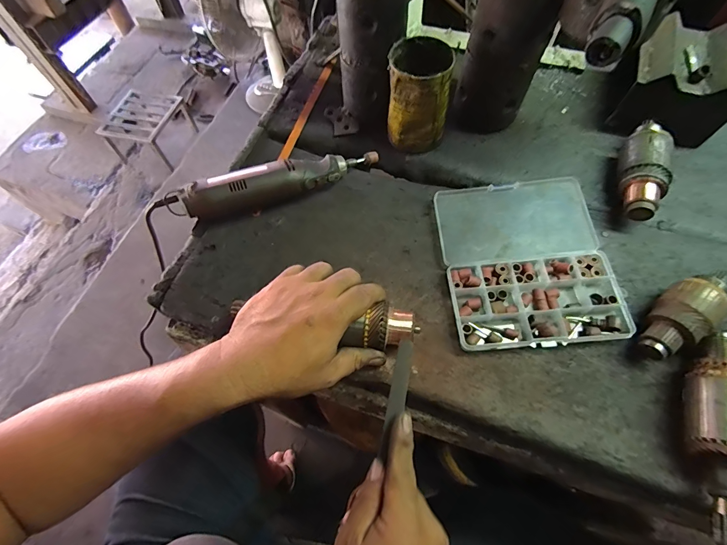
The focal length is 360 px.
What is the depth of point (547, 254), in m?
0.398
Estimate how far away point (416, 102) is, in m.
0.418
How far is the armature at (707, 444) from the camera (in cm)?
31.0
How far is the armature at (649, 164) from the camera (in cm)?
43.3
